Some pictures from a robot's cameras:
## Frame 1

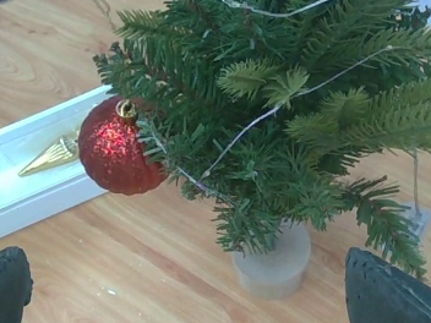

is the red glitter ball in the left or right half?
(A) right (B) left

B

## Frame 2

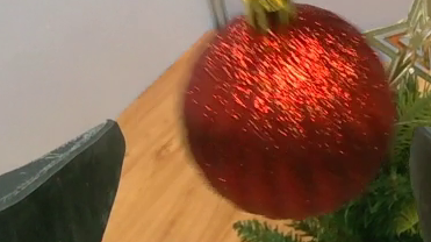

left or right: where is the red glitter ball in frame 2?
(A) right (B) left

A

